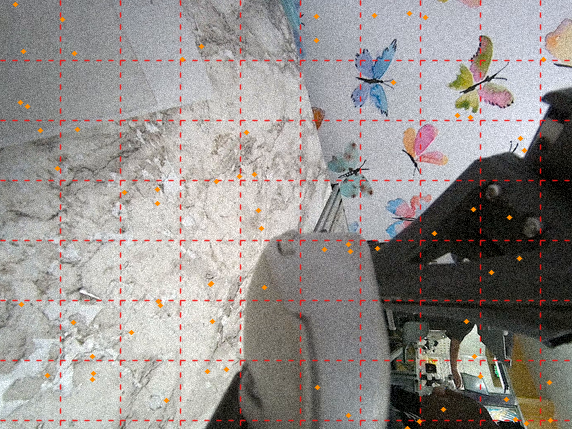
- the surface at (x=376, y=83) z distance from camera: 0.647 m
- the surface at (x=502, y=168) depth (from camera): 0.109 m
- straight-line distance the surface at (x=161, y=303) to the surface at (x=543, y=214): 0.251 m
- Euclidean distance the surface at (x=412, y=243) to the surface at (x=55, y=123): 0.211 m
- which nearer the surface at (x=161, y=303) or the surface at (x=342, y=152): the surface at (x=161, y=303)
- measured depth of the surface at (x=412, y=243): 0.104 m
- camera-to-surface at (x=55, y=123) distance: 0.179 m
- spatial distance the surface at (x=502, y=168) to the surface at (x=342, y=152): 0.655 m
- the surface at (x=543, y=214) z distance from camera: 0.093 m
